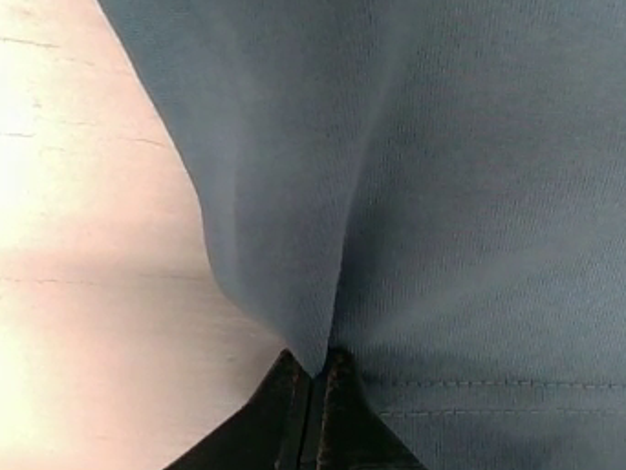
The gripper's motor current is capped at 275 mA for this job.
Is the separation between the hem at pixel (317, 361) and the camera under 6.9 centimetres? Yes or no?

No

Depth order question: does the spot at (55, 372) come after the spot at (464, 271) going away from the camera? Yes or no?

Yes

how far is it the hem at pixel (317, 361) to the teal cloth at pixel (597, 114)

6.5 centimetres

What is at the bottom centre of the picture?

Dark gripper fingertips

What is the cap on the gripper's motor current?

The gripper's motor current is capped at 275 mA.

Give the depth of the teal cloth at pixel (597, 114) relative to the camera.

11.7 centimetres

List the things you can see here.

Grey-blue cloth, dark gripper jaws, pale surface

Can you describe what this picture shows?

A dark gripper pinches a fold of grey-blue fabric lying on a pale, wood-like surface.

